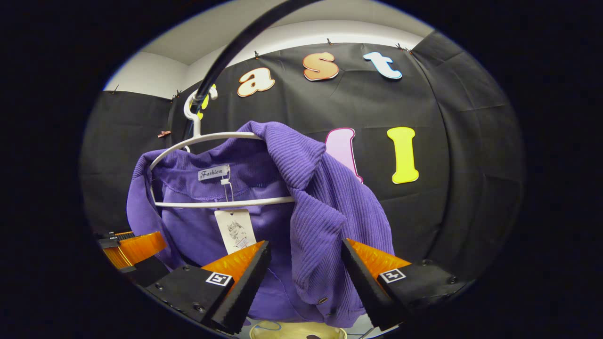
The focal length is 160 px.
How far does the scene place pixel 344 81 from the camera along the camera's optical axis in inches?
23.54

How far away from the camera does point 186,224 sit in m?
0.17

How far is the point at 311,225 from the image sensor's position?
11.8 cm

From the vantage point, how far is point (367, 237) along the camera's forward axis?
0.460 feet

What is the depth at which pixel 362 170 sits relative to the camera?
58.1 cm

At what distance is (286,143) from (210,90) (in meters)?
0.14

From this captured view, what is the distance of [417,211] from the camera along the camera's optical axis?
528 millimetres

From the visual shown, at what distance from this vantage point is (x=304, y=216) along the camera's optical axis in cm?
12.3

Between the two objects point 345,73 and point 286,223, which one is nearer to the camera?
point 286,223

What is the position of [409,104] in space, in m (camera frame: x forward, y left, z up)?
(0.533, -0.538, 0.394)

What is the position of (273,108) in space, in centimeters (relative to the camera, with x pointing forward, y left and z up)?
(65.7, 13.8, 35.6)

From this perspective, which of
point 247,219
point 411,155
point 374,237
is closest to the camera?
point 374,237

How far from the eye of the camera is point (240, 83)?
684 millimetres

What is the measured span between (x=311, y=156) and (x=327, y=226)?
73mm

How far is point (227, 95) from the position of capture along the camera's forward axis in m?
0.69

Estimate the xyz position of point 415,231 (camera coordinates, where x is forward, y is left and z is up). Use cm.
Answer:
(53.3, -55.8, -32.5)

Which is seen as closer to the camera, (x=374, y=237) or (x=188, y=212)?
(x=374, y=237)

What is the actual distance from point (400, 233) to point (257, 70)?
126.7cm

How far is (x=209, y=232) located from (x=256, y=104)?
2.320 feet

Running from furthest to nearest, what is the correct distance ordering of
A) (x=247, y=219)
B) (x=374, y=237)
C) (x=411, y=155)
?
(x=411, y=155) > (x=247, y=219) > (x=374, y=237)

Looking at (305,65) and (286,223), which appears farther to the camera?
(305,65)

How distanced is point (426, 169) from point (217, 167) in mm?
756

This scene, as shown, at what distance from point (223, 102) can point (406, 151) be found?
1.00 m
